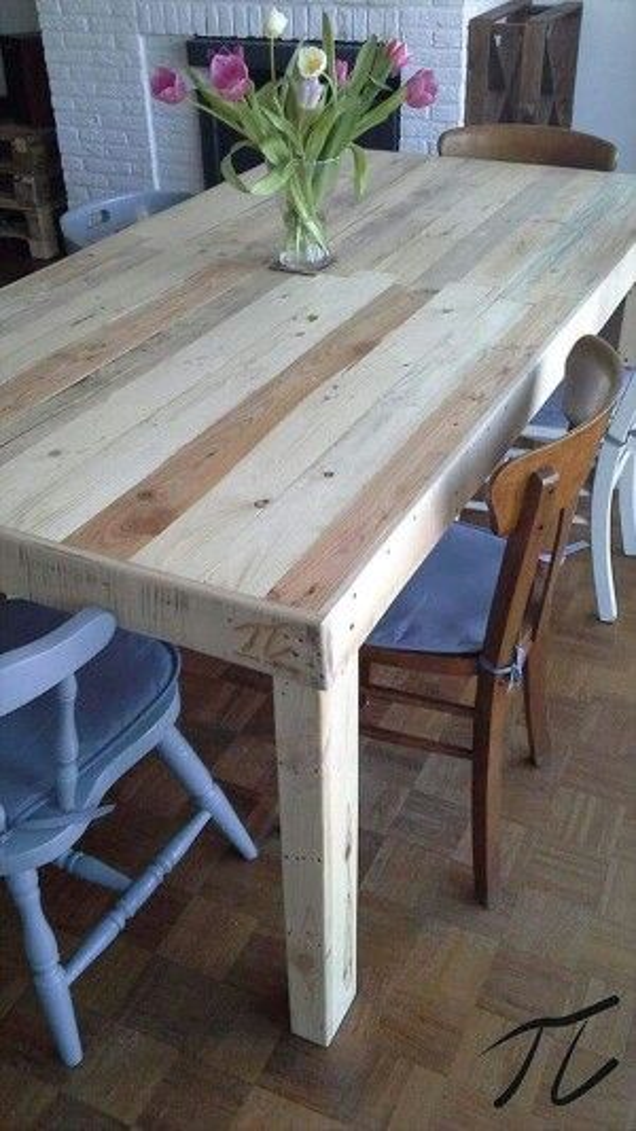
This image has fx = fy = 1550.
the wooden chair located at (492, 608) range from camera (m):
2.27
further back: the spot at (607, 922) or the spot at (295, 647):
spot at (607, 922)
distance camera to the clear glass vase located at (308, 217) (m):
2.71
the tulip bouquet distance from viewpoint (m):
2.60
distance camera to the spot at (552, 922) (m):
2.49
